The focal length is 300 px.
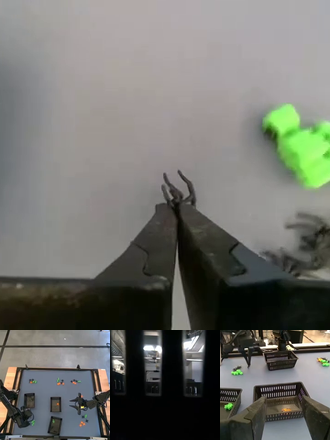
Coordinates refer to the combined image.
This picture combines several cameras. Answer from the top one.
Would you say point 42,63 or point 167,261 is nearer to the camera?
point 167,261

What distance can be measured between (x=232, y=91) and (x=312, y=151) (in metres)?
0.04

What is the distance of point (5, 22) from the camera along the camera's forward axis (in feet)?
0.36

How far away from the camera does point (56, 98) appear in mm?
114

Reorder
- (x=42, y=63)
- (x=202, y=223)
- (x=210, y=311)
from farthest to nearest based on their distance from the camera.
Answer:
(x=42, y=63) → (x=202, y=223) → (x=210, y=311)

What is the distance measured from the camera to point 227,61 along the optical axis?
123mm

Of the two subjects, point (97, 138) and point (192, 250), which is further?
point (97, 138)

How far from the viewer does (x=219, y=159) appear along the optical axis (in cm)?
12.4

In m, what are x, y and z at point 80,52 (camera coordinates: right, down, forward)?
(-0.033, -0.044, 0.115)

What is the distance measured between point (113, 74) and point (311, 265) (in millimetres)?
113

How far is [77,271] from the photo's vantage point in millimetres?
119

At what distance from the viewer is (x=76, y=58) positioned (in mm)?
115

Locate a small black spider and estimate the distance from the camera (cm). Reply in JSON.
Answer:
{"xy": [176, 192], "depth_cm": 12.2}

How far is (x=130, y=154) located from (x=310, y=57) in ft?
0.27

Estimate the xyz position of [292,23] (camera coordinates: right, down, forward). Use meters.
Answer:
(0.051, -0.057, 0.125)

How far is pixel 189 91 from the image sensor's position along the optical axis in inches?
4.77

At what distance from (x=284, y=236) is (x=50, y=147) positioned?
0.10m

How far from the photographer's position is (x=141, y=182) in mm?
120
